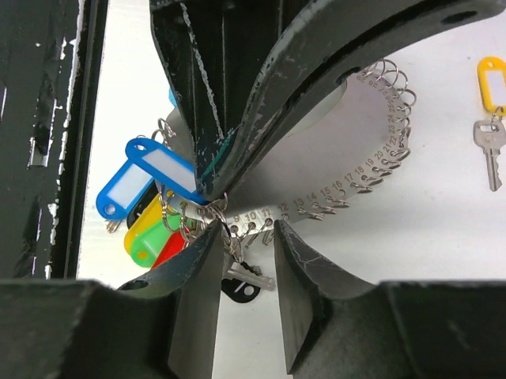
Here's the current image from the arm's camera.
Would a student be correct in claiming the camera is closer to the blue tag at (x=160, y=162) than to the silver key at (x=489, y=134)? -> yes
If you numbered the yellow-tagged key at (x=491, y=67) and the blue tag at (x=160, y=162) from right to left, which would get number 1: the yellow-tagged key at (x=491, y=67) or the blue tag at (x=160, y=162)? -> the yellow-tagged key
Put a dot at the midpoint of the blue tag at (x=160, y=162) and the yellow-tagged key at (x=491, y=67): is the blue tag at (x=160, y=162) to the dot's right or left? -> left
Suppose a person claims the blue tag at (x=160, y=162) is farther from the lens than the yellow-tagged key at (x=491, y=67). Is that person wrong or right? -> wrong
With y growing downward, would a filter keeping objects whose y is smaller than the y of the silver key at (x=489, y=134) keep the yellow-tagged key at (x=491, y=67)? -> yes
